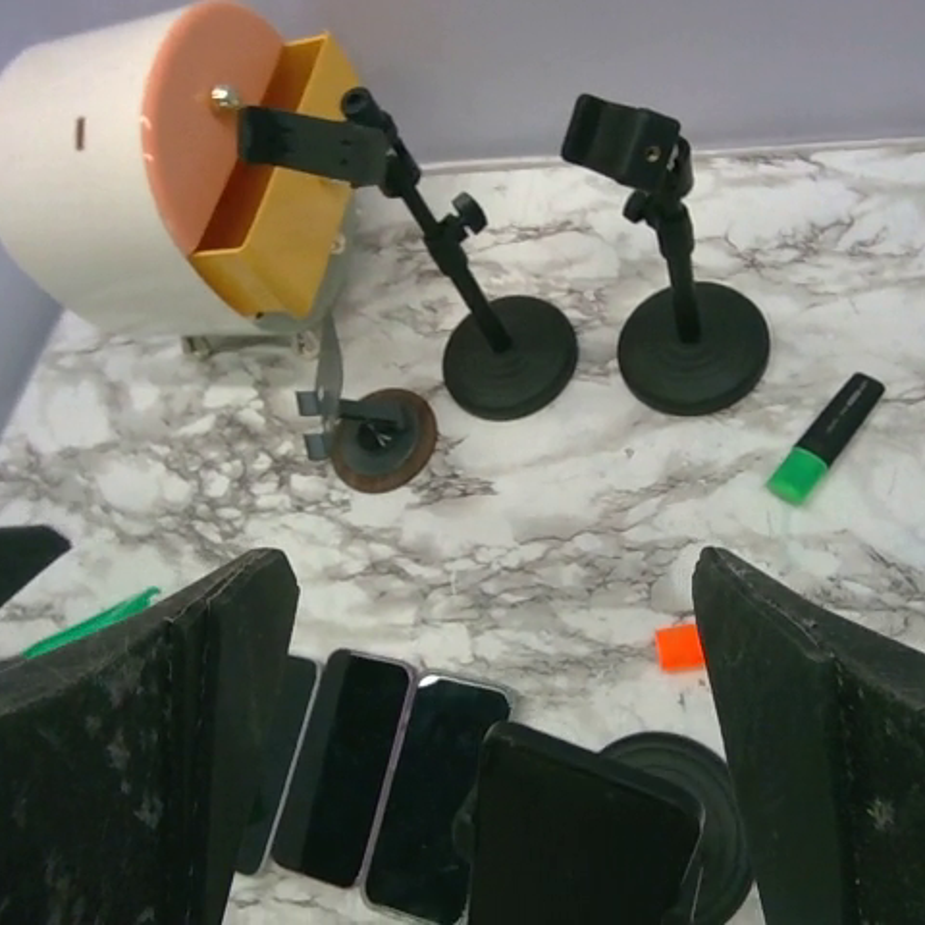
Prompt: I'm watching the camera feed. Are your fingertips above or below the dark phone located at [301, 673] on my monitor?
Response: Above.

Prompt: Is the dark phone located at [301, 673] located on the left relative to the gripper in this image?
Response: Yep.

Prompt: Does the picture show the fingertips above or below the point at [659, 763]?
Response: Above.

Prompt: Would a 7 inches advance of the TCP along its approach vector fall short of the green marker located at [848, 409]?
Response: Yep.

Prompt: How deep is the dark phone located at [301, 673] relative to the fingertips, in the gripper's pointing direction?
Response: 6.3 inches.

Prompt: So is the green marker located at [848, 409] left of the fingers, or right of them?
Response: Right.

